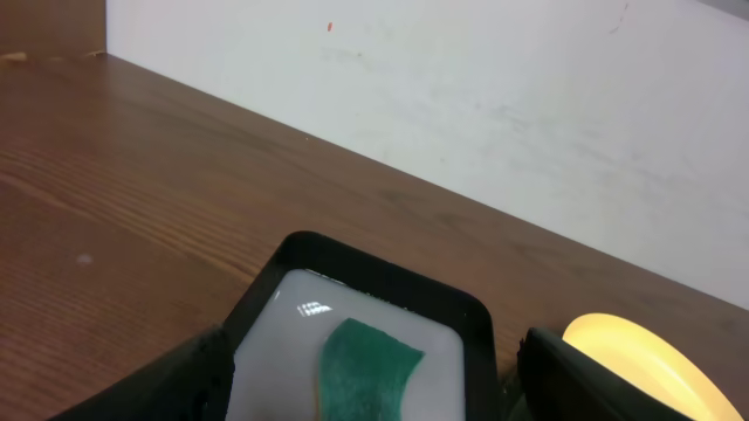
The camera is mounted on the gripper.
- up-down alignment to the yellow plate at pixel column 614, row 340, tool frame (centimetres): down: 20.2
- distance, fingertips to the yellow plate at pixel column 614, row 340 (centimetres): 36.7
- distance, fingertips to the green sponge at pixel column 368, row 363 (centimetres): 17.1
